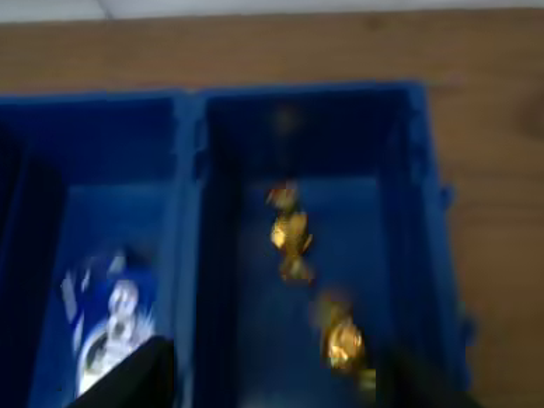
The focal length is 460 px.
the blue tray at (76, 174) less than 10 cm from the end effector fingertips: nope
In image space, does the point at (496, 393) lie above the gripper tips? nope
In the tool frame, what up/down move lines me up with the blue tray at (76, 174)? 3.7 cm down
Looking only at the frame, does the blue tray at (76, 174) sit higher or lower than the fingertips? higher
